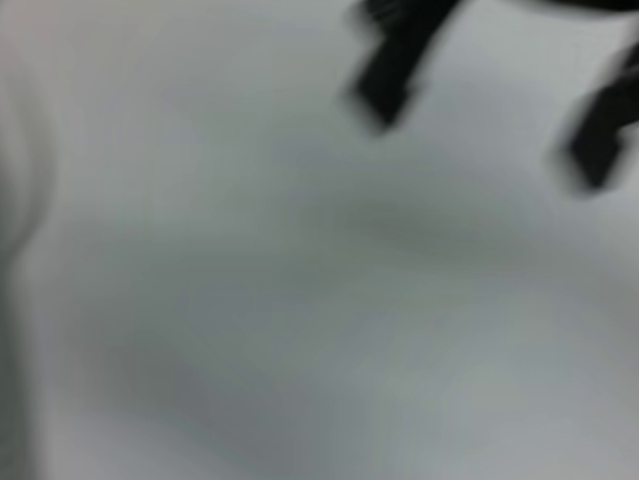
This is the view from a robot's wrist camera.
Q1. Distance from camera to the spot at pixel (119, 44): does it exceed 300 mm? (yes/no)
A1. Yes

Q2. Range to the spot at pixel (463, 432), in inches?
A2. It's about 12.4 in away.

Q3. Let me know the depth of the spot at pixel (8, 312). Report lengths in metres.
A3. I'd say 0.187 m.

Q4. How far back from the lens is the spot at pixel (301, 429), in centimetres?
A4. Close to 30.8 cm.

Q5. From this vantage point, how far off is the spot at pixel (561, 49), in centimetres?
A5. It's 46.7 cm away.

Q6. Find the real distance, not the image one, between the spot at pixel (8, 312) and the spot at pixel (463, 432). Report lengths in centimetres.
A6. approx 17.7 cm

